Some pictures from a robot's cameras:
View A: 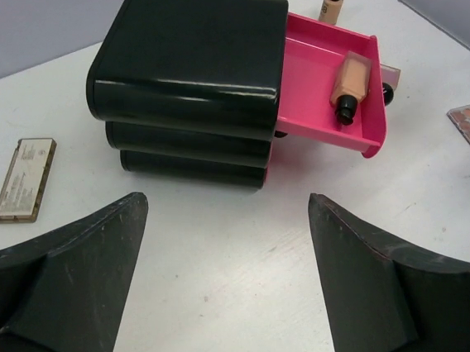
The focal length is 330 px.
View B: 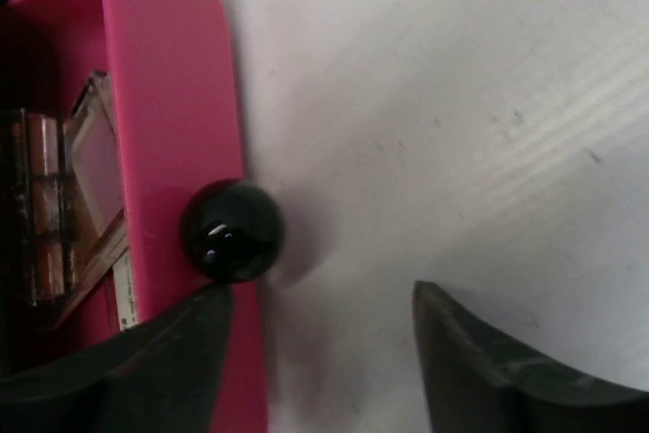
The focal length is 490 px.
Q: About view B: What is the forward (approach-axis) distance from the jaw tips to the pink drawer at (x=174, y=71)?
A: 4.3 cm
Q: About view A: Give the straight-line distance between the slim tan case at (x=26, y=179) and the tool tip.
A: 41.5 cm
